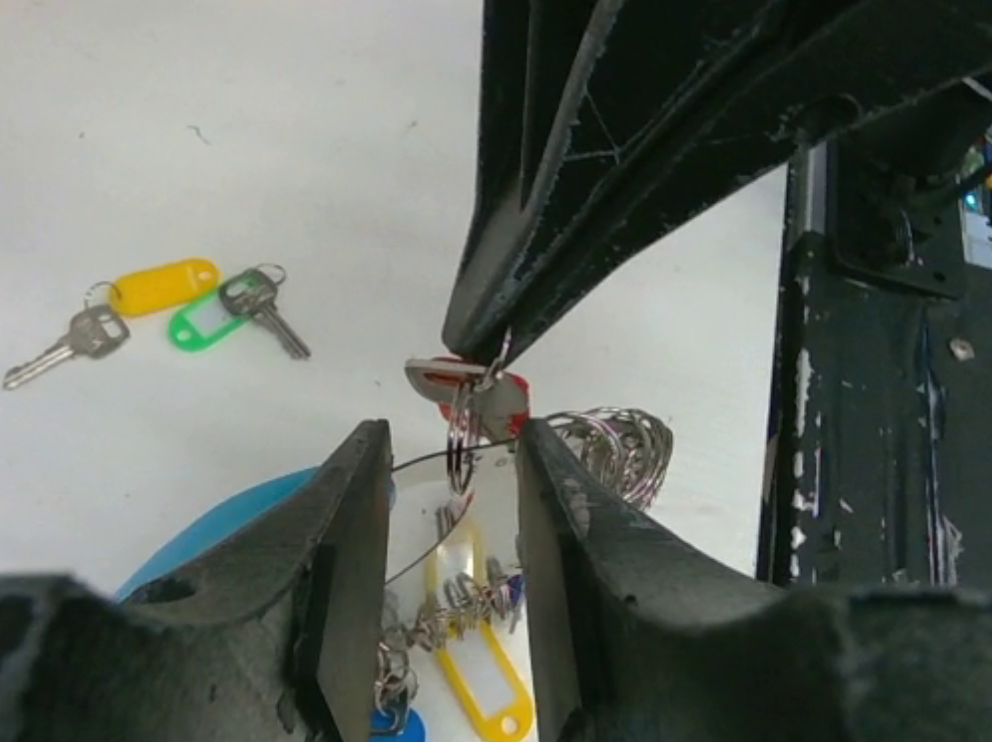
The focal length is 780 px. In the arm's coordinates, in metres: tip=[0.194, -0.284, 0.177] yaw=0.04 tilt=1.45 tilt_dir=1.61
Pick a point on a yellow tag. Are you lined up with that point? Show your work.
Yellow tag: pixel (164, 286)
Spot straight below the gripper: (426, 624)
Error right in the image ~ -0.120 m
Error up in the image ~ 0.142 m
Image right, in the arm's axes = (cos(yaw), sin(yaw)) = (cos(0.04), sin(0.04)) = (0.999, 0.040)
Image up, in the arm's axes = (-sin(yaw), cos(yaw)) = (-0.040, 0.999)
Move = error right * image right + error up * image up = -0.120 * (0.999, 0.040) + 0.142 * (-0.040, 0.999) = (-0.126, 0.137) m
Target = tip + move = (0.194, -0.284) + (-0.126, 0.137) = (0.068, -0.147) m
Distance to move = sqrt((-0.126)**2 + 0.137**2) = 0.186 m
Lined up (within 0.02 m)? 0.186 >= 0.02, so no
